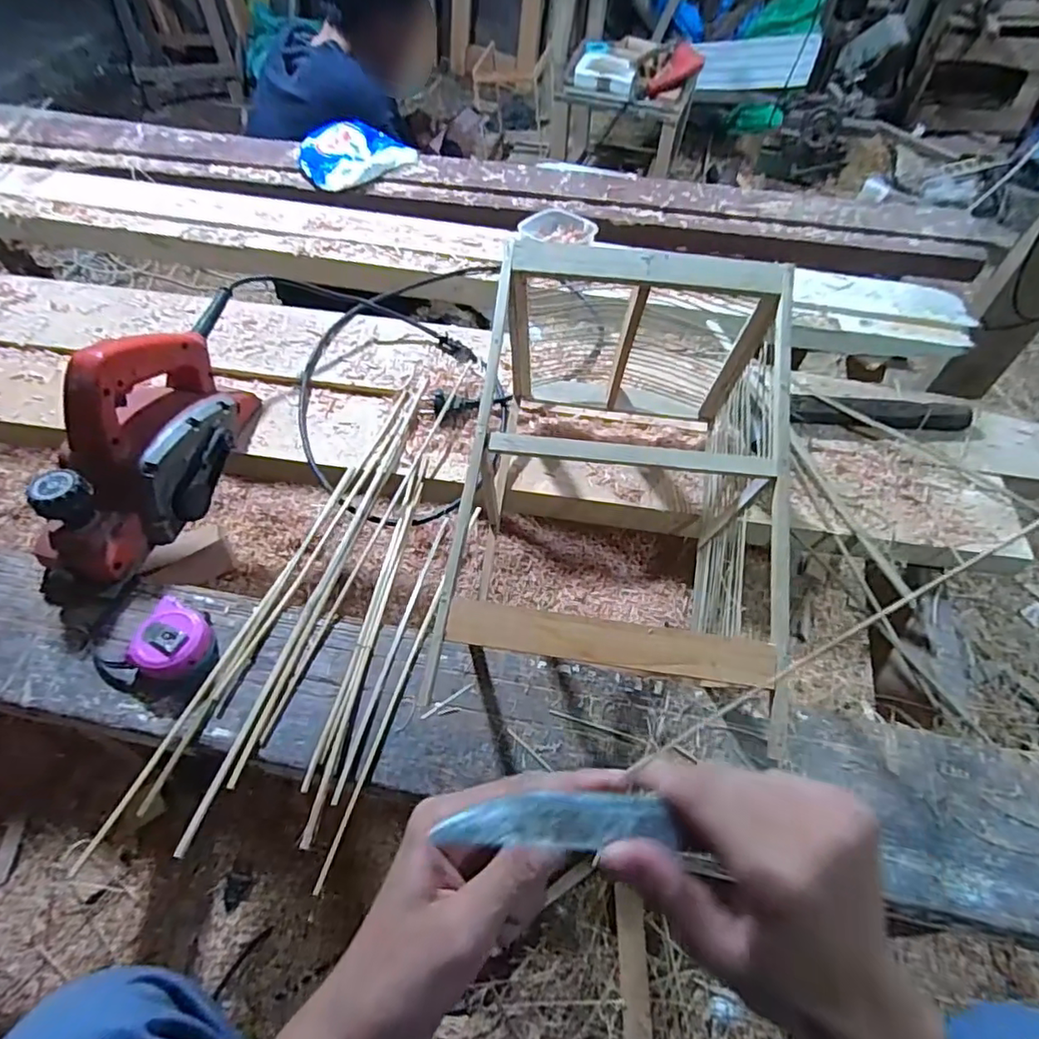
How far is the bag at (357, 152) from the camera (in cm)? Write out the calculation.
Edges: (310, 184), (415, 149)
Physical span ≈ 18.5 cm
Span in pixels = √((415 − 310)² + (184 − 149)²) = 111 px
Focal length ≈ 590 px
Depth = focal length × physical span / span in pixels = 590 × 18.5 / 111 = 98.3 cm
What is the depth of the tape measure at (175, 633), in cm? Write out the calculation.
Edges: (196, 609), (148, 678)
Physical span ≈ 6.9 cm
Span in pixels = √((196 − 148)² + (678 − 609)²) = 84 px
Depth = focal length × physical span / span in pixels = 590 × 6.9 / 84 = 48.5 cm
